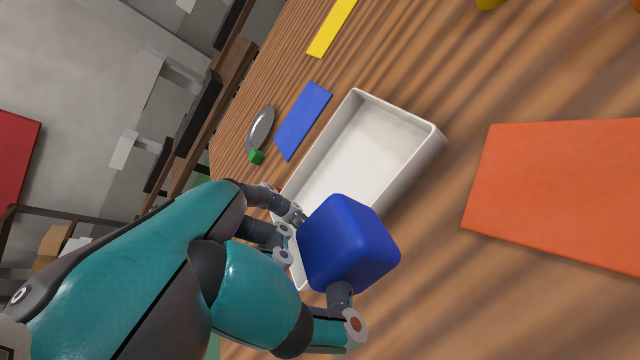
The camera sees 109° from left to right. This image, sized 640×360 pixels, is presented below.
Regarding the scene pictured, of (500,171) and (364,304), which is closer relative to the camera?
(500,171)

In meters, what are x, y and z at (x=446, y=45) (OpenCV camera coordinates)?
(0.154, -0.163, 0.278)

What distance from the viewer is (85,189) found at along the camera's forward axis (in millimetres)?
4118

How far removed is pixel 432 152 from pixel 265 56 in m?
0.84

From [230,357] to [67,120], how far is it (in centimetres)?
500.7

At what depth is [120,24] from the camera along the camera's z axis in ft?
9.43

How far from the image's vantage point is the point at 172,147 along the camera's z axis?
2609 millimetres

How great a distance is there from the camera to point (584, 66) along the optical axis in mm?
177

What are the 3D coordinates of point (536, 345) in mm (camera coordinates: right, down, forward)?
(141, 108, 149)

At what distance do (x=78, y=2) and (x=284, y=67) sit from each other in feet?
12.32

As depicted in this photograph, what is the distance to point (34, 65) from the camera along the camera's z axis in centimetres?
308.0

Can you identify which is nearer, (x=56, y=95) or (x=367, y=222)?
(x=367, y=222)

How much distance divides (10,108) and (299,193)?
5241 mm

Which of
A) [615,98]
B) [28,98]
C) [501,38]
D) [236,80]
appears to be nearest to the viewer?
[615,98]

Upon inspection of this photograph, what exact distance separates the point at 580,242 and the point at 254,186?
203 millimetres

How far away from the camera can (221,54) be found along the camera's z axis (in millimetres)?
2125

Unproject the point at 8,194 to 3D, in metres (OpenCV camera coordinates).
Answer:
(-4.923, 0.229, 3.619)

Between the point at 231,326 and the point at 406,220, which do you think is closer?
the point at 231,326

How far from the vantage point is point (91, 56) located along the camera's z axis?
3.24m

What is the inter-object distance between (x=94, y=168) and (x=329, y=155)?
5.36 m

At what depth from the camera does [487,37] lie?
24.3 cm

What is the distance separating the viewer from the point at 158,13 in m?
3.27

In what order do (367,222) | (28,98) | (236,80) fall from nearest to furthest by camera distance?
1. (367,222)
2. (236,80)
3. (28,98)
